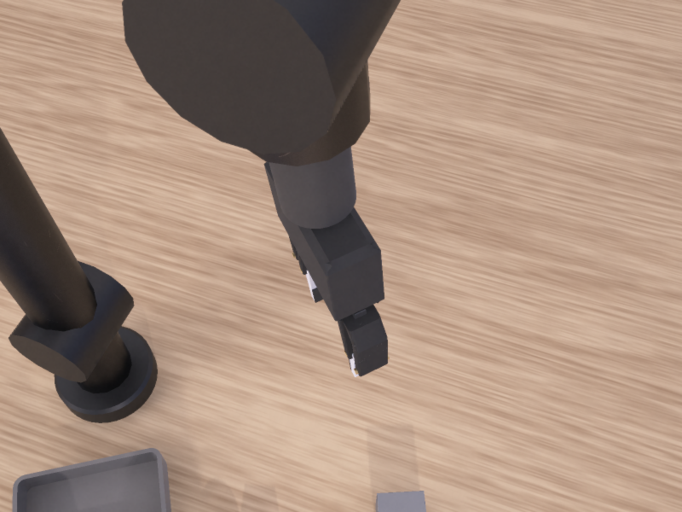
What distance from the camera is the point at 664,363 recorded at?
3.056 feet

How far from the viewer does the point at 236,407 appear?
0.902 meters

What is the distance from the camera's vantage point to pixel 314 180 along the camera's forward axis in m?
0.378

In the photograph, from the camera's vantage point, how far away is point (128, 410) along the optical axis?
0.884 metres

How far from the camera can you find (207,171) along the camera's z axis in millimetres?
1111

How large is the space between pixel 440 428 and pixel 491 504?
10.3 centimetres

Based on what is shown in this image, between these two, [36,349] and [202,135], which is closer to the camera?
[36,349]

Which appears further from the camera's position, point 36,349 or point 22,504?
point 22,504

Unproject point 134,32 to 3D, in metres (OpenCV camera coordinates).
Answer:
(-0.081, -0.087, 0.287)

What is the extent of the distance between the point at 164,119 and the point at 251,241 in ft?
0.934

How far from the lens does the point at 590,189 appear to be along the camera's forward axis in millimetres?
1087

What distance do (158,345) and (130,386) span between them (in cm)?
8.3

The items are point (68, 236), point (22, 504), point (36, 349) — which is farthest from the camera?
point (68, 236)

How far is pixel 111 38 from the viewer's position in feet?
4.199

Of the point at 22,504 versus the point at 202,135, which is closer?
the point at 22,504

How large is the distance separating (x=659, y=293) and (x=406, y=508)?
1.531 feet

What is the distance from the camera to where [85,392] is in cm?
87.7

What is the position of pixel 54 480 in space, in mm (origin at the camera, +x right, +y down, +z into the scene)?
(-330, 258, 846)

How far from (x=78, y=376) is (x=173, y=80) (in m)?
0.560

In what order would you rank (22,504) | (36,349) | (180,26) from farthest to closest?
(22,504) → (36,349) → (180,26)

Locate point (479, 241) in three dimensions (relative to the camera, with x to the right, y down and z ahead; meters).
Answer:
(0.195, -0.021, 1.037)

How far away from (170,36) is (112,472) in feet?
2.281

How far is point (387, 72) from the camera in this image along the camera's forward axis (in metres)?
1.228
